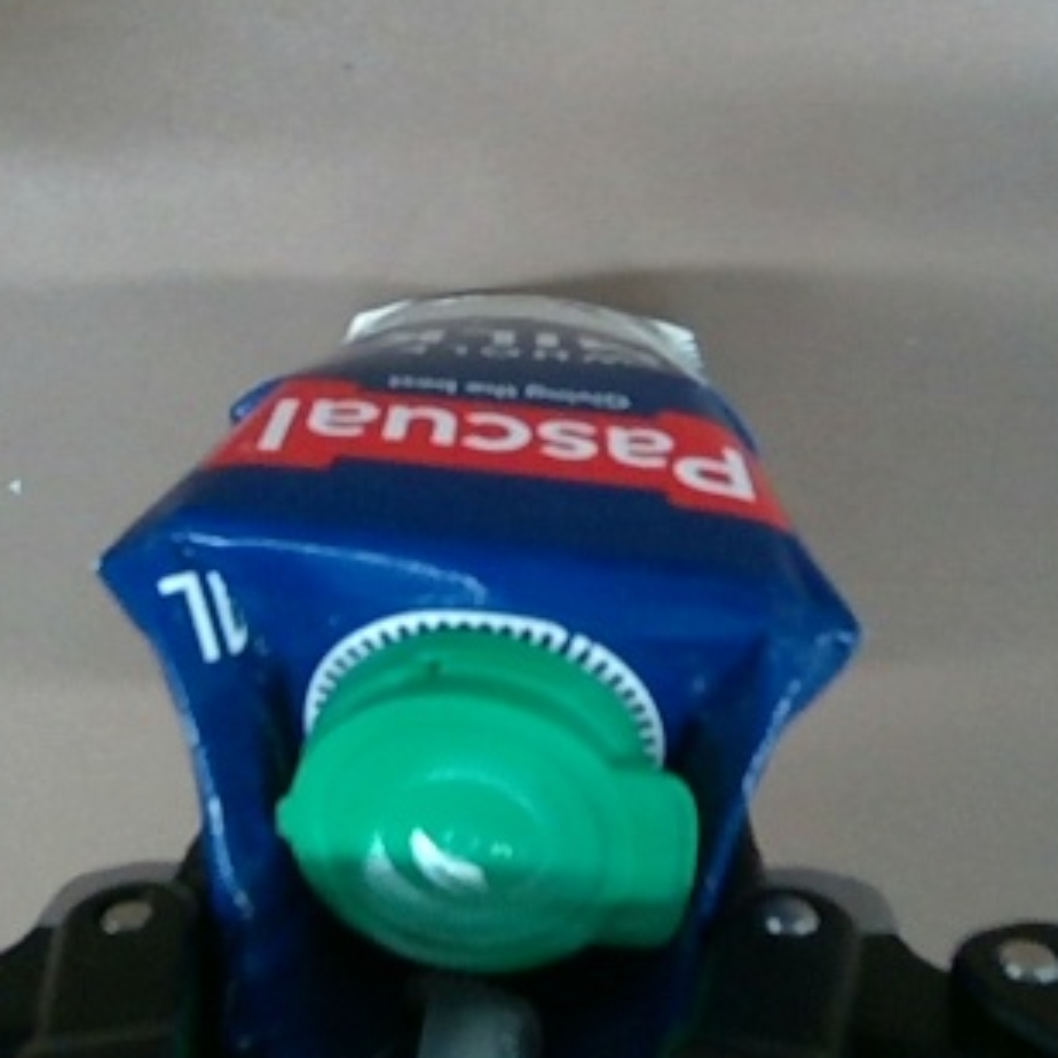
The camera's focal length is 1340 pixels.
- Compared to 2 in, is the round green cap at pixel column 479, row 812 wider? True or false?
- false
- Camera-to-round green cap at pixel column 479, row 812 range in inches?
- 4.3 in
